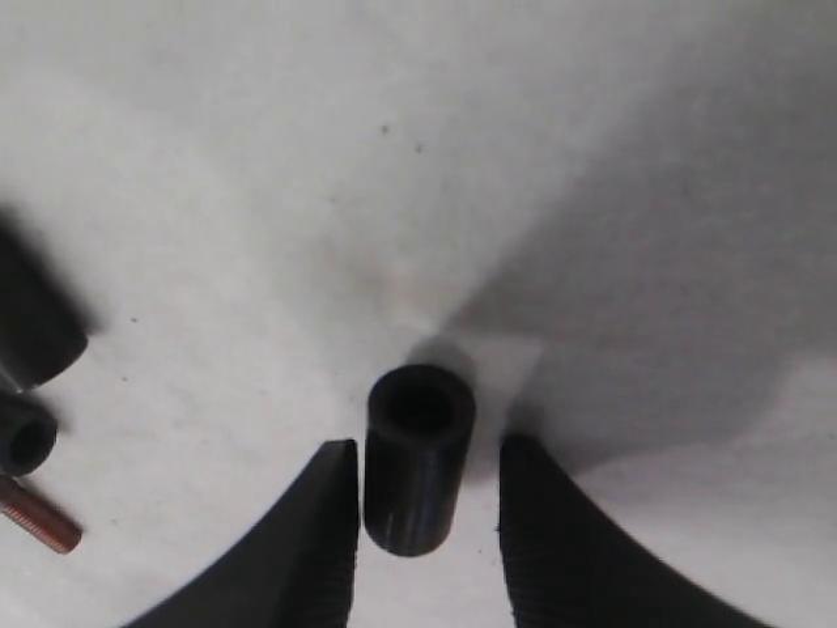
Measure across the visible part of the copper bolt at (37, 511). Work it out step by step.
True size ≈ 1.2 cm
Endpoints: (25, 529), (45, 501)
Apparent size = √((45 − 25)² + (529 − 501)²) = 34 px
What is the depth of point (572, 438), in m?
0.109
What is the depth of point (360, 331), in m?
0.111
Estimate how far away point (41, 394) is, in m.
0.163
